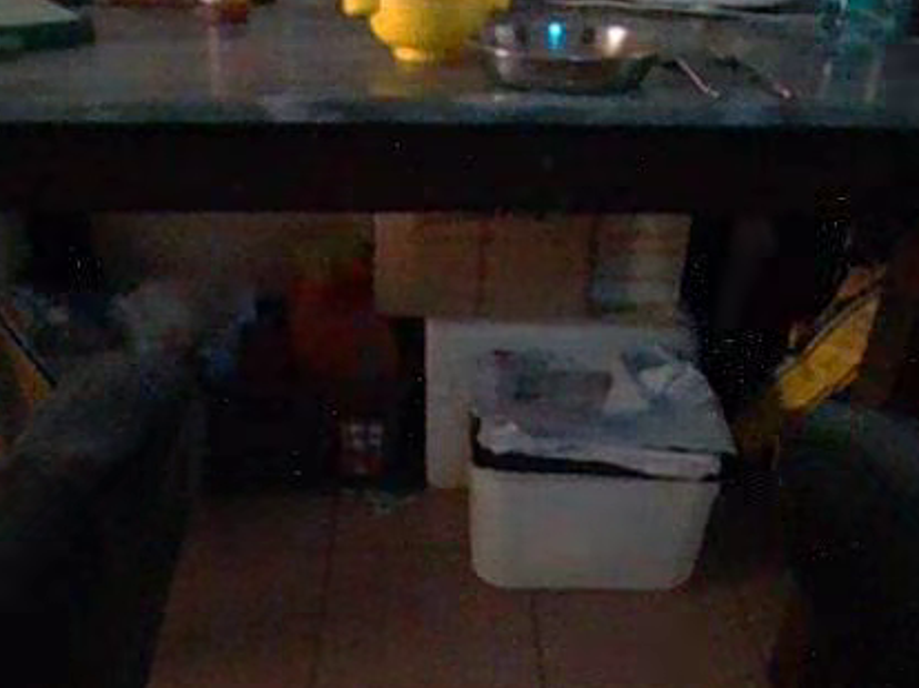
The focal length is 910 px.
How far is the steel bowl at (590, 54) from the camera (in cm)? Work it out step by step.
True span ≈ 12.6 cm
Opposite edges: (482, 54), (658, 54)
Span in the image = 658 - 482 = 176 px
Depth = focal length · true span / span in the image = 910 · 12.6 / 176 = 65.1 cm
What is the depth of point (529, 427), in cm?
105.9
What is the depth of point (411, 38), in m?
0.729
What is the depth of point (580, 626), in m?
1.134
